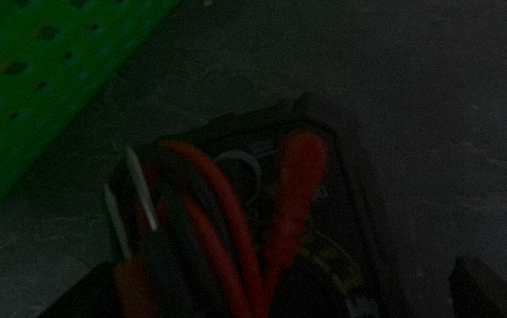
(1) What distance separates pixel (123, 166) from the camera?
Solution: From the look of it, pixel (123, 166) is 7.8 cm from the camera.
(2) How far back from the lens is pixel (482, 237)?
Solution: Along the camera's viewing axis, pixel (482, 237) is 10.4 cm out.
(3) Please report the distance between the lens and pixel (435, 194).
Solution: From the viewpoint of this photo, pixel (435, 194) is 10.5 cm away.
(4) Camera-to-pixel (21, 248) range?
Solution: The depth of pixel (21, 248) is 11.8 cm.
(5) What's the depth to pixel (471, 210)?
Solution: From the look of it, pixel (471, 210) is 10.4 cm from the camera.
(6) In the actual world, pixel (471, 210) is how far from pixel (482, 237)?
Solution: The direct distance between pixel (471, 210) and pixel (482, 237) works out to 0.7 cm.
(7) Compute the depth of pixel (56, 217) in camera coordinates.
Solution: The photo places pixel (56, 217) at a depth of 11.7 cm.
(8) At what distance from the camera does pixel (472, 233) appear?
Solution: In this image, the depth of pixel (472, 233) is roughly 10.4 cm.
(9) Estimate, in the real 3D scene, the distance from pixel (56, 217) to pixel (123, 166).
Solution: The distance of pixel (56, 217) from pixel (123, 166) is about 5.2 cm.
